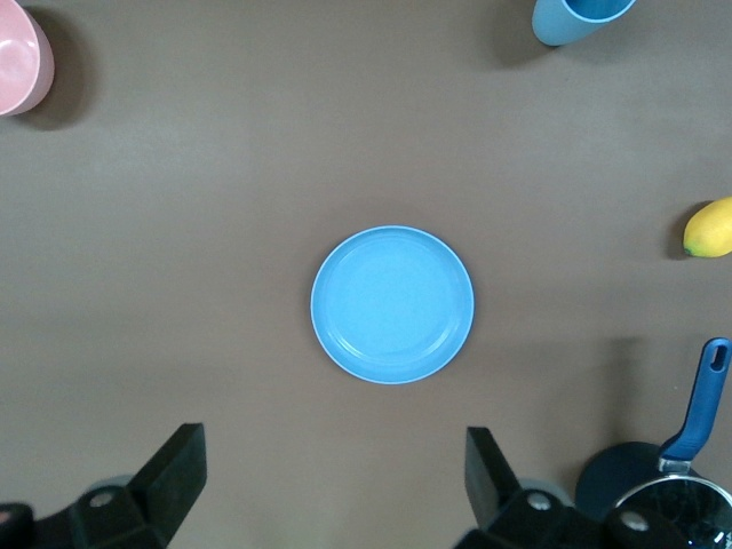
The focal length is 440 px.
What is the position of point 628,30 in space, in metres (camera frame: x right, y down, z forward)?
(0.300, -0.284, 0.506)

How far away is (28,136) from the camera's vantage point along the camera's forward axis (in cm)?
53.3

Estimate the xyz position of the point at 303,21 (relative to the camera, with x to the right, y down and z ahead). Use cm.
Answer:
(-7.6, -29.5, 50.9)

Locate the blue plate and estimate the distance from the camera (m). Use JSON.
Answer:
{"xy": [394, 303], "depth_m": 0.557}

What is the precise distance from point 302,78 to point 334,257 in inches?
8.46

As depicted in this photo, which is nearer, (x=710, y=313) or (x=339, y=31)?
(x=339, y=31)

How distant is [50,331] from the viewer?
574 millimetres

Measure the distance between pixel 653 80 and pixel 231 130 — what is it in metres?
0.50

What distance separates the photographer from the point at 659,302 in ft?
1.83

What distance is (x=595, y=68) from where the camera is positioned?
1.683 ft

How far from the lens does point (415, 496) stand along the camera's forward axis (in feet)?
2.00

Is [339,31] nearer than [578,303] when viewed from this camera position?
Yes

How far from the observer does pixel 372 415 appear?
1.935 ft

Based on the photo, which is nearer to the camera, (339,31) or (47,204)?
(339,31)

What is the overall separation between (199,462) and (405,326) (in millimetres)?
426

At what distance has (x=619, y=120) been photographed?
522 millimetres

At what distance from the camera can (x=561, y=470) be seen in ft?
1.97

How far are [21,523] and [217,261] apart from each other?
47.8 cm
